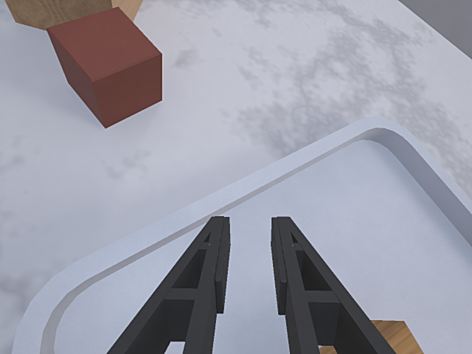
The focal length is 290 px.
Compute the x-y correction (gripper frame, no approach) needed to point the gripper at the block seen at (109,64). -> 60 mm left; 53 mm up.
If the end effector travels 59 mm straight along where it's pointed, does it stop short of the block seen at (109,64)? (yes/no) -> No.
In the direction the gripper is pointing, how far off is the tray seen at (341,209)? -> About 51 mm.
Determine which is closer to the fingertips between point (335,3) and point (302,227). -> Point (302,227).
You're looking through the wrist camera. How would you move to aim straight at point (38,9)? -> 112 mm left; 78 mm up.
